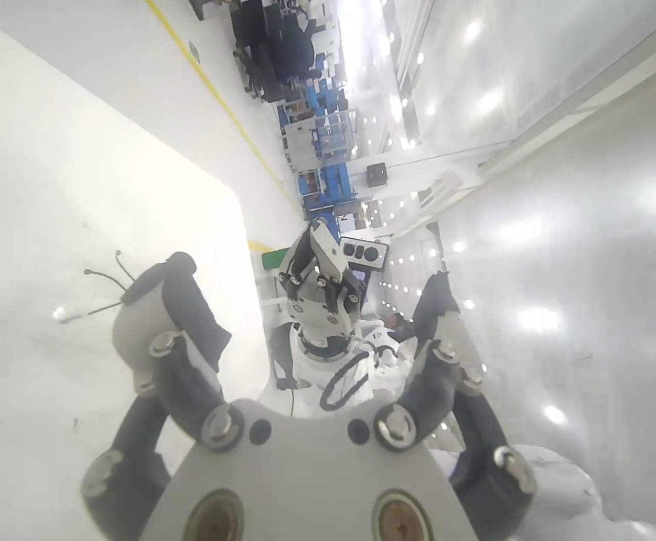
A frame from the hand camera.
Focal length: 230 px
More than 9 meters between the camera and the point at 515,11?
no
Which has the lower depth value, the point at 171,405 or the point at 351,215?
point at 171,405
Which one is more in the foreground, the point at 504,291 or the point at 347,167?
point at 504,291
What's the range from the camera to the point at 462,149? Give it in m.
5.1
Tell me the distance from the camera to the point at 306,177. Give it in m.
5.9
